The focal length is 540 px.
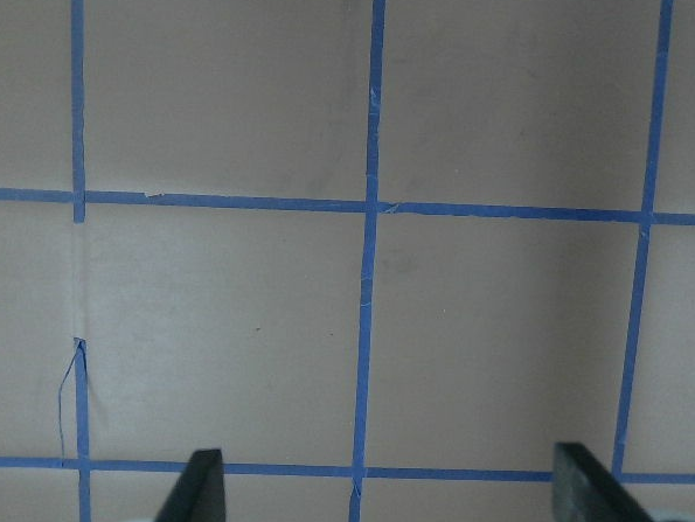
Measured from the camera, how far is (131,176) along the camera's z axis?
45.3cm

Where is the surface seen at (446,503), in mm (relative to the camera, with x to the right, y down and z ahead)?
(91, 223, 497)

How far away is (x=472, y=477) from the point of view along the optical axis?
19.47 inches

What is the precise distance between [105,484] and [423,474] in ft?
0.940

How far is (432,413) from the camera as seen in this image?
0.486 meters

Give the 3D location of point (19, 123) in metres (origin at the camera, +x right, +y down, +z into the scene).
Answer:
(-0.270, -0.114, 0.445)

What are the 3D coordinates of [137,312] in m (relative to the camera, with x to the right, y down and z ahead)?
(-0.181, 0.044, 0.467)

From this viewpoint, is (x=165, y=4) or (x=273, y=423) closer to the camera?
(x=165, y=4)

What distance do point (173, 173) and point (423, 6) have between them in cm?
24.7

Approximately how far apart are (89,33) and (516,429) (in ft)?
1.628

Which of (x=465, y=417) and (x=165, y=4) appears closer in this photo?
(x=165, y=4)

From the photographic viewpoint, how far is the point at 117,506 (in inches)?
19.24

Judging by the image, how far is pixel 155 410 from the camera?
0.479 m

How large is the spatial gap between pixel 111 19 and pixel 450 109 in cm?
28.5

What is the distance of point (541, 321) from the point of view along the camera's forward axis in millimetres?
478

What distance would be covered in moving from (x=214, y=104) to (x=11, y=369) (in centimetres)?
29.1

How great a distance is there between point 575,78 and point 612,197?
105 millimetres

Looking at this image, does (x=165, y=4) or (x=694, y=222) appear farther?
(x=694, y=222)

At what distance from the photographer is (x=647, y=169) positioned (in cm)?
46.4

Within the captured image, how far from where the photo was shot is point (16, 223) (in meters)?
0.455

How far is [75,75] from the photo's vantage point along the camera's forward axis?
441 millimetres
